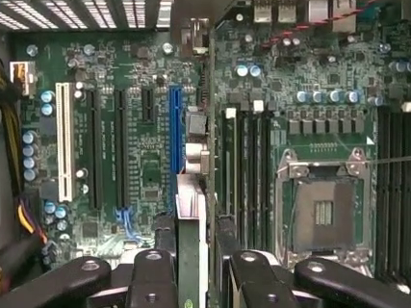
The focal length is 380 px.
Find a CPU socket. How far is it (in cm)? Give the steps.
Position in the image: (324, 209)
Edges: (275, 208), (369, 207)
Apparent size = sqrt((369 - 275)**2 + (208 - 207)**2) = 94 px
True size ~ 7.7 cm
Depth = focal length * true size / apparent size = 380 * 7.7 / 94 = 31.1 cm
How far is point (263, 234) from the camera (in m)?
0.291
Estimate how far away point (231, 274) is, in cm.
10.5
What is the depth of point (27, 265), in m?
0.236
